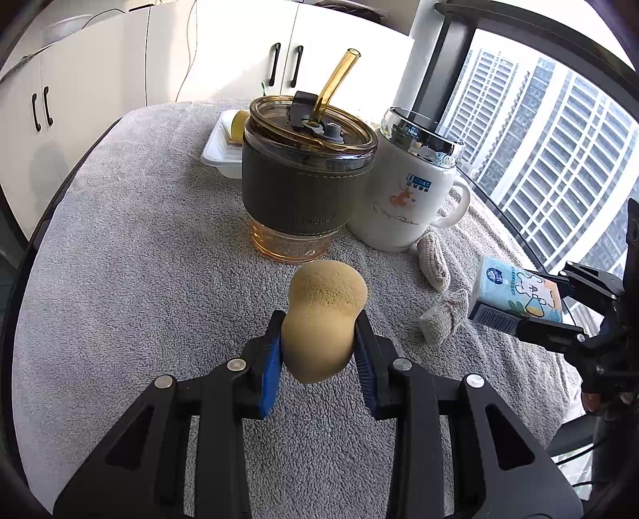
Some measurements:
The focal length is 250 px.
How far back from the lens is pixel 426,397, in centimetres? Around 6.0 centimetres.
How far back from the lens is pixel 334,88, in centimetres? Around 12.2 centimetres.
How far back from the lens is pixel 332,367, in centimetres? Around 9.4 centimetres.
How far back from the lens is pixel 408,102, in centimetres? Around 68.8 centimetres.
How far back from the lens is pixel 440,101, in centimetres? Around 63.9 centimetres.
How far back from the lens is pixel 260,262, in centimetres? Around 19.2 centimetres.
